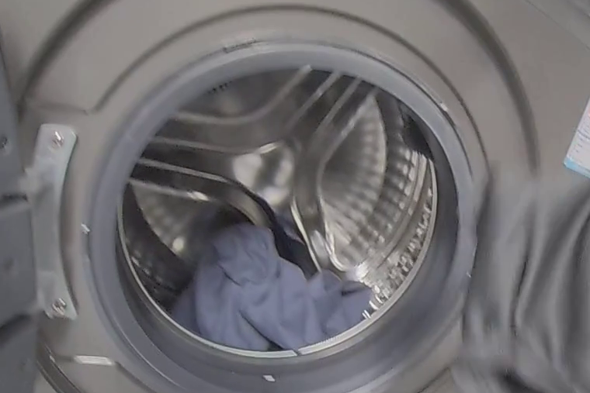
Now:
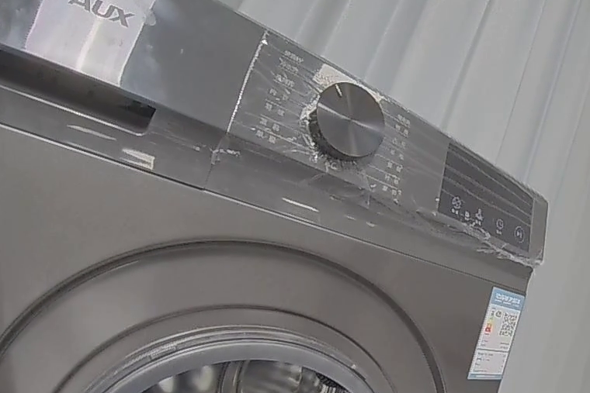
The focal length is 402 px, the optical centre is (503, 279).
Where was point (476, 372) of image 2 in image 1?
[573, 160]
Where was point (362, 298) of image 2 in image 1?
[463, 32]
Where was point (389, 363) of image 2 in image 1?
[483, 118]
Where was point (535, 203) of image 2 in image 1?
out of view
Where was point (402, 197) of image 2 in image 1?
out of view
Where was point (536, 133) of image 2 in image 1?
out of view
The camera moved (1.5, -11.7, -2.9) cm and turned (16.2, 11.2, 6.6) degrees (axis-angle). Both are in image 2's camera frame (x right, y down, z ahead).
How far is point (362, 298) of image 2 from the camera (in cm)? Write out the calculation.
In image 1: (463, 32)
Lens distortion: too large to triangulate
Depth by eye ≈ 33.9 cm
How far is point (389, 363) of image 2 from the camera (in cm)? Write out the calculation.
In image 1: (483, 118)
Lens distortion: too large to triangulate
Depth by eye ≈ 37.7 cm
